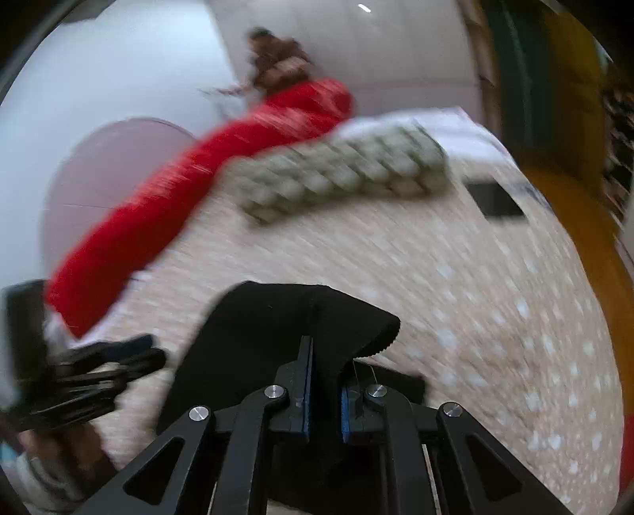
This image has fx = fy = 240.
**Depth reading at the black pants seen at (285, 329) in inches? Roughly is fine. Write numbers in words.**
six inches

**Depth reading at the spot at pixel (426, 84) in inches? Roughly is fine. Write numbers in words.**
fifty-one inches

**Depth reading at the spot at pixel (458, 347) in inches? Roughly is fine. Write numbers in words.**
seven inches

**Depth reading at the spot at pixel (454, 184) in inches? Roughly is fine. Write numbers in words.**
sixteen inches

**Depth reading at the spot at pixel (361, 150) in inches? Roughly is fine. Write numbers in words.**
fifteen inches

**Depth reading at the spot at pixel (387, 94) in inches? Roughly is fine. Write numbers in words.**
fifty-nine inches

